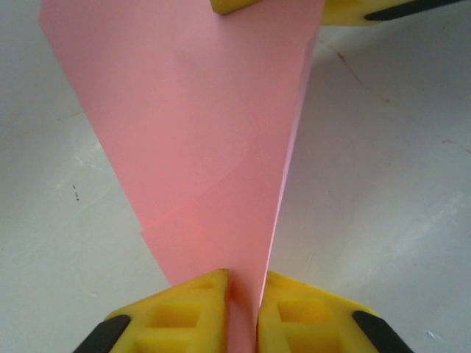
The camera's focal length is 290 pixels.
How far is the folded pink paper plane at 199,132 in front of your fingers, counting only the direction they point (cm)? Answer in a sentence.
Ignoring sideways offset, the folded pink paper plane at 199,132 is ahead of the fingertips along the approach axis by 3.9 cm.
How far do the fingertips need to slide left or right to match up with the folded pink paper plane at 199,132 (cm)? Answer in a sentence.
For the fingers to line up with the folded pink paper plane at 199,132, the hand should shift 1.6 cm left.
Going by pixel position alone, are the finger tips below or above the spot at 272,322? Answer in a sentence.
The finger tips appear above the spot at 272,322 in the photo.
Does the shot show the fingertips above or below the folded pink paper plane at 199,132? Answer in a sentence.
The fingertips appear below the folded pink paper plane at 199,132 in the shot.
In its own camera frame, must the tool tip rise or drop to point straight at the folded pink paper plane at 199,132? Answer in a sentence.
To face the folded pink paper plane at 199,132 head-on, the arm should shift in its camera frame up.
